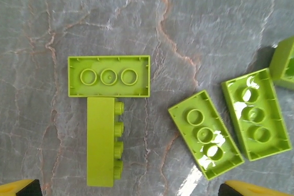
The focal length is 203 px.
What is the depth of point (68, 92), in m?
0.173
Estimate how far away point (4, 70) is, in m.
0.176
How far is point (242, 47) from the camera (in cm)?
16.0
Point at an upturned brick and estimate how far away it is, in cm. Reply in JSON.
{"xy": [108, 76], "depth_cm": 15.9}
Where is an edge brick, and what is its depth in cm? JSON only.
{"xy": [286, 62], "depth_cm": 13.7}
